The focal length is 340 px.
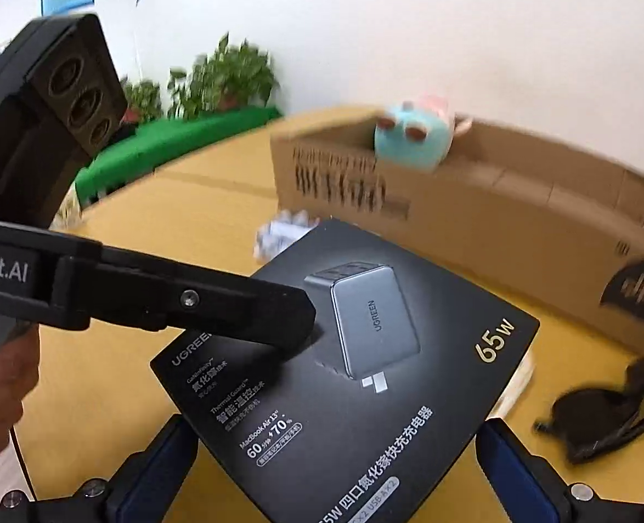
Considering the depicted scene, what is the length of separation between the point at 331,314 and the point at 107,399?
18.8 cm

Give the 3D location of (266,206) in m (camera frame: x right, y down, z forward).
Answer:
(-0.068, -0.069, 0.410)

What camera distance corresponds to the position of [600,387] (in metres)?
0.145

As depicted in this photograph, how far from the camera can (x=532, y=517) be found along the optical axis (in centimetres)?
5.2

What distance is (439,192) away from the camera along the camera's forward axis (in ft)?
0.800

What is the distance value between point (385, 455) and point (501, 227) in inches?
7.80

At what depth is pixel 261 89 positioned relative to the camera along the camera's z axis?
123.5 centimetres

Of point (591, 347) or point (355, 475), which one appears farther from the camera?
point (591, 347)

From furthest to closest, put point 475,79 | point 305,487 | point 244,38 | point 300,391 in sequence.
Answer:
point 244,38
point 475,79
point 300,391
point 305,487

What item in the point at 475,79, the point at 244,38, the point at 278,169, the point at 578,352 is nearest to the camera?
the point at 578,352

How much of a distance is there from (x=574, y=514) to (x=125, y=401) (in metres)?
0.243

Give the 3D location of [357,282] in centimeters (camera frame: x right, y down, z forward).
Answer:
(1.3, 0.7, 11.9)

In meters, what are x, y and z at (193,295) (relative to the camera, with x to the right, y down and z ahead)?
(-0.034, 0.008, 0.083)

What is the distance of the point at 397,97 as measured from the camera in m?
1.021

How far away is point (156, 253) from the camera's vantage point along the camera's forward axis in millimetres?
351

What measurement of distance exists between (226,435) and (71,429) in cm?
17.9

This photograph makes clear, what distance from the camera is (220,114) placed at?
1252 millimetres

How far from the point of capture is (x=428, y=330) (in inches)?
4.25

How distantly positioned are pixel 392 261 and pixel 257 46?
1.479 meters

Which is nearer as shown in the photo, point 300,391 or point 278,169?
point 300,391

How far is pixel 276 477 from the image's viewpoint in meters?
0.078

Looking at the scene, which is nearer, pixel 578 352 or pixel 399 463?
pixel 399 463

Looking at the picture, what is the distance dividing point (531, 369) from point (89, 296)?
225 millimetres
